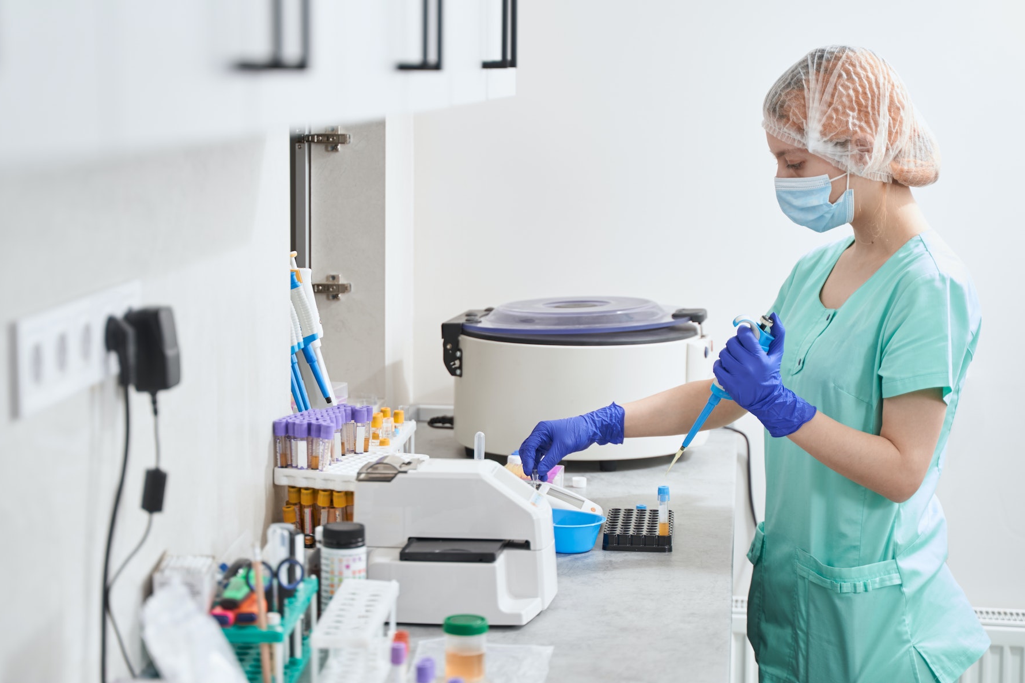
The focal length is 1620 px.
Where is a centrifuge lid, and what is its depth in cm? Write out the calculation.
Pixel: (573, 315)
Edge pixels: (465, 319), (684, 319)
Apparent size = 684 - 465 = 219 px
Real size ≈ 33.4 cm
Distance from the camera = focal length * real size / apparent size = 1620 * 33.4 / 219 = 247.1 cm
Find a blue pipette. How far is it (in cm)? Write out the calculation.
Pixel: (716, 387)
Edge pixels: (666, 474), (764, 317)
Apparent size = sqrt((764 - 666)^2 + (474 - 317)^2) = 185 px
Real size ≈ 22.4 cm
Distance from the camera = focal length * real size / apparent size = 1620 * 22.4 / 185 = 196.2 cm
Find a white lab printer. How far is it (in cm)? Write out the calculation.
Pixel: (458, 537)
Edge pixels: (356, 486), (555, 588)
Apparent size = sqrt((555 - 356)^2 + (588 - 486)^2) = 224 px
Real size ≈ 24.7 cm
Distance from the camera = focal length * real size / apparent size = 1620 * 24.7 / 224 = 178.6 cm
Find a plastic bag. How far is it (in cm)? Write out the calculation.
Pixel: (499, 671)
Edge pixels: (413, 657), (544, 679)
Apparent size = sqrt((544 - 413)^2 + (679 - 657)^2) = 133 px
Real size ≈ 13.6 cm
Distance from the camera = focal length * real size / apparent size = 1620 * 13.6 / 133 = 165.7 cm
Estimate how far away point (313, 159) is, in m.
2.63
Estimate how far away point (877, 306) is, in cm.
189.5
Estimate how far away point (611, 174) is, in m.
2.79
